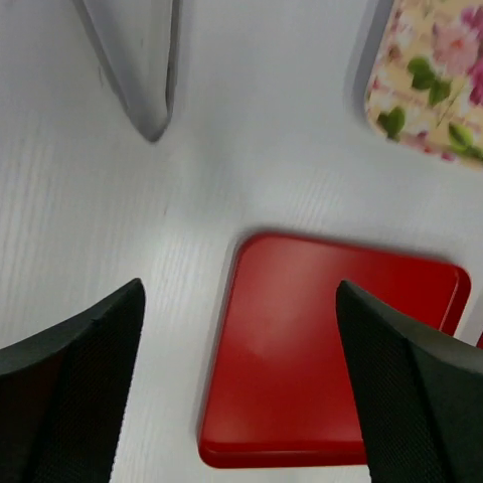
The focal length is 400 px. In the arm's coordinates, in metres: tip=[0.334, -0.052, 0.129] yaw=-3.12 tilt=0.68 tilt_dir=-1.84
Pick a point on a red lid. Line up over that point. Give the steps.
Red lid: pixel (328, 361)
Spot straight below the gripper: (202, 233)
Offset right in the image ≈ 0.095 m
Offset up in the image ≈ -0.107 m
Image right, in the arm's axes = (cos(yaw), sin(yaw)) = (cos(-3.12), sin(-3.12)) = (-1.000, -0.022)
Image up, in the arm's axes = (-sin(yaw), cos(yaw)) = (0.022, -1.000)
Move = offset right * image right + offset up * image up = 0.095 * (-1.000, -0.022) + (-0.107) * (0.022, -1.000) = (-0.097, 0.105) m
Goal = tip + move = (0.334, -0.052) + (-0.097, 0.105) = (0.237, 0.053) m
Length of the move = sqrt((-0.097)^2 + 0.105^2) = 0.143 m
Lined up before moving (within 0.02 m)? 0.143 >= 0.02, so no
